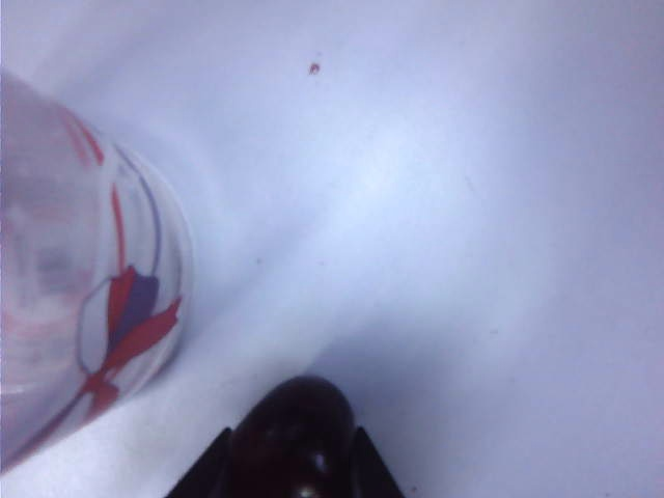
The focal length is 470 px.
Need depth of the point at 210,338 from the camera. 11.5 centimetres
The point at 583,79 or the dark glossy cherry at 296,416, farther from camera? the point at 583,79
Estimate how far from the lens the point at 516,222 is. 11.3 centimetres
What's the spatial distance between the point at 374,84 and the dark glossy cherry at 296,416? 7.9 centimetres
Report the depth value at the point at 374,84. 11.6 centimetres
